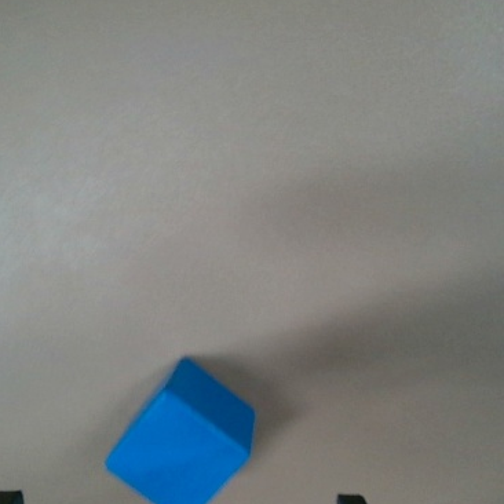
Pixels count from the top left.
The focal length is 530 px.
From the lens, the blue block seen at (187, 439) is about 23.3 centimeters away.
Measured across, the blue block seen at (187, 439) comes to 4.8 centimeters.
